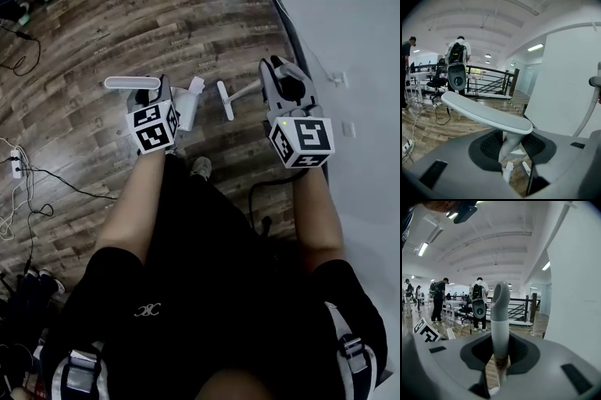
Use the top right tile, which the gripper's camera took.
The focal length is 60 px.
[request] How far do you reckon the spot at column 550, row 51 is from the railing located at column 487, row 79? (in m)
[reply] 2.00 m.
[request] Using depth, how far is the spot at column 506, row 67 from the spot at column 534, row 48? (in m)
[reply] 2.25 m.
[request] Work out which of the railing located at column 487, row 79 and the spot at column 502, row 95 is closer to the camera.
[reply] The railing located at column 487, row 79.
